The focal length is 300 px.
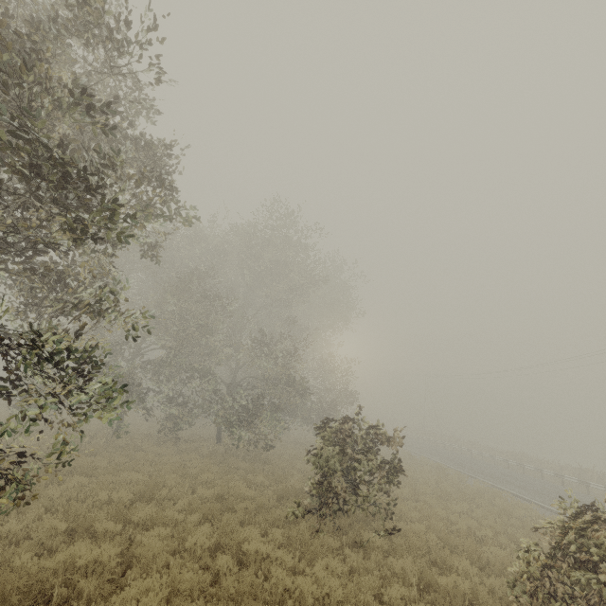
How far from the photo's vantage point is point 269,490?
38.7 feet

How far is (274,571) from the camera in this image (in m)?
6.30

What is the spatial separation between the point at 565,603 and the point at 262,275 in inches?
732

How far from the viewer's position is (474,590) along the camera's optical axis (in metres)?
6.58

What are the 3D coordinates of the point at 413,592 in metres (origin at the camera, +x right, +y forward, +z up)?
(2.39, 6.56, -6.26)

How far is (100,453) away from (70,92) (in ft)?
51.0

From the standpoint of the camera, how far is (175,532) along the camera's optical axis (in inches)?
285

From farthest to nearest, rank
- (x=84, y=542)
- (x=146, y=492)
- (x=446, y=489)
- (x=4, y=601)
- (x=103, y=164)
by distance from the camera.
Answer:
(x=446, y=489), (x=146, y=492), (x=84, y=542), (x=4, y=601), (x=103, y=164)

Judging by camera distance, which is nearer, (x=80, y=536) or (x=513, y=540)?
(x=80, y=536)

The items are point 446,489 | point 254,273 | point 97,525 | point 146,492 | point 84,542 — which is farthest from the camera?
point 254,273

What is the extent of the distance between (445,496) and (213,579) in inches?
497

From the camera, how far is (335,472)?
9.33 meters

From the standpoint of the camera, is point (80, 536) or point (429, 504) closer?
point (80, 536)

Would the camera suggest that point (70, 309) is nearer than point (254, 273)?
Yes

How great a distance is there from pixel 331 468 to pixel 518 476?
23906 mm

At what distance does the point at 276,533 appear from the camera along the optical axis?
7.84m

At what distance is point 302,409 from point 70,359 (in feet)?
67.8

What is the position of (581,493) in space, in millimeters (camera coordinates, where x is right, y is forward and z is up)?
(19427, 21109, -13292)

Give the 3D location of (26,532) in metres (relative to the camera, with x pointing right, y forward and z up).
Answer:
(-6.59, 7.24, -5.49)

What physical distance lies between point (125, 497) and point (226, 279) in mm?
14335

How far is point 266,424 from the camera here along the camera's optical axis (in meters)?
15.9

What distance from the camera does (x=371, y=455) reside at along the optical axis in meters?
9.66

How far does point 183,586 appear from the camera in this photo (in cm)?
554
